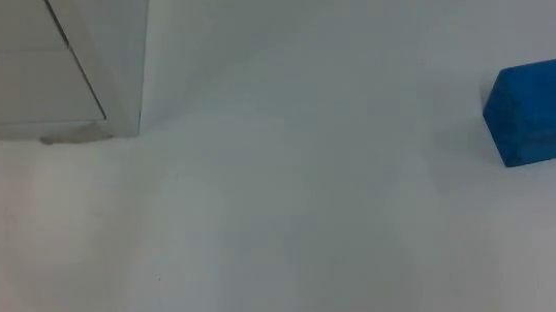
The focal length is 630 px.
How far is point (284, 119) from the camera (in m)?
0.47
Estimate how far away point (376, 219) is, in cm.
43.2
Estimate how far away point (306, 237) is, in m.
0.43
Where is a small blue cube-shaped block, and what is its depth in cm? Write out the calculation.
Position in the image: (538, 112)
Edges: (531, 63), (550, 159)
Size in the image = √((550 - 531)² + (159 - 63)²) = 98 px
Real size ≈ 6.8 cm
Depth = focal length · real size / size in the image = 630 · 6.8 / 98 = 43.7 cm
